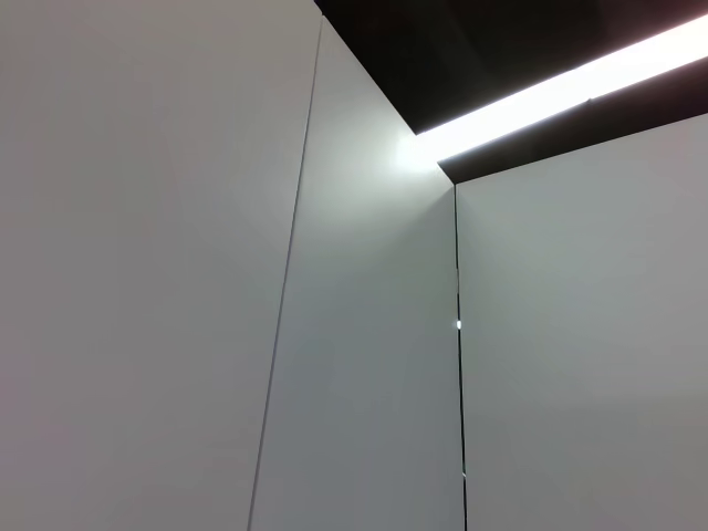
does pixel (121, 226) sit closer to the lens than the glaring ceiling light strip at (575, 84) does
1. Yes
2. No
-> 1
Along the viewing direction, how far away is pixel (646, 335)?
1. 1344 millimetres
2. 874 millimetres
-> 2
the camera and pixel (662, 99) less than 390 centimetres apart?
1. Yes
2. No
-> 1
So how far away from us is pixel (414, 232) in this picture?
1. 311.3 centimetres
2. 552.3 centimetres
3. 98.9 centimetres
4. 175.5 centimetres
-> 3
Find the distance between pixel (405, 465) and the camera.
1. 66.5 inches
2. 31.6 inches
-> 2
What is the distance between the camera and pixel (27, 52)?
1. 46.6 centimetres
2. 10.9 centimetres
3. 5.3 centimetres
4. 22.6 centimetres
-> 1
